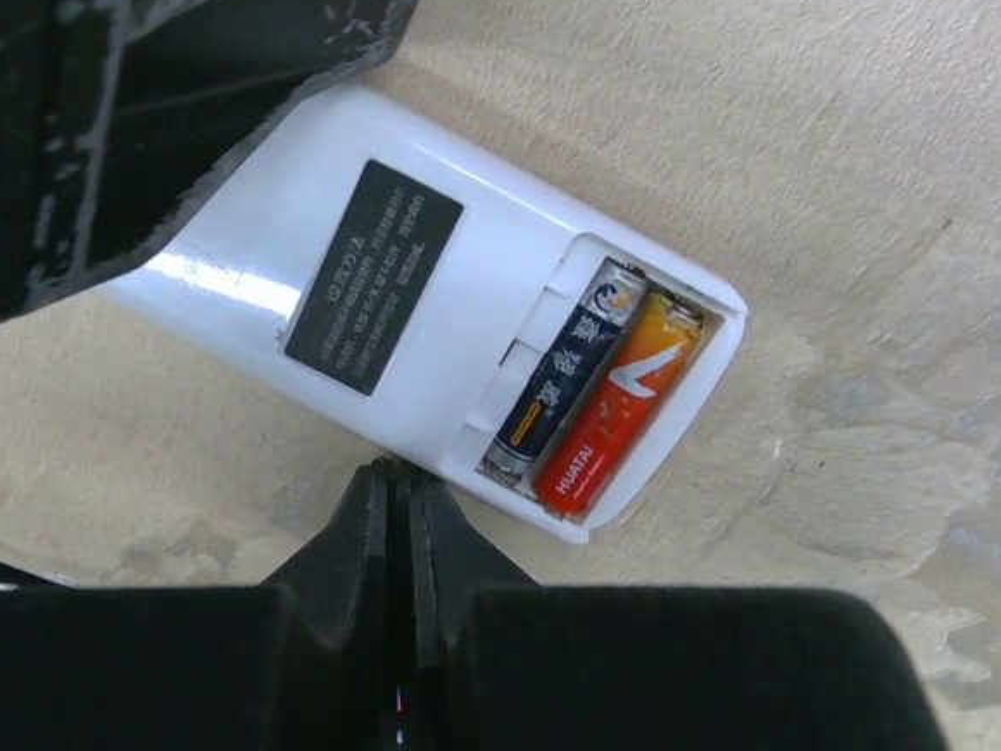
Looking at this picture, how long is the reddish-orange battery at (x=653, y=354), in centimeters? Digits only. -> 4.2
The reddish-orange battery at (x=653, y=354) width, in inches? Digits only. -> 0.4
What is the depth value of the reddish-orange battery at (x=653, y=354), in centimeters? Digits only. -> 12.4
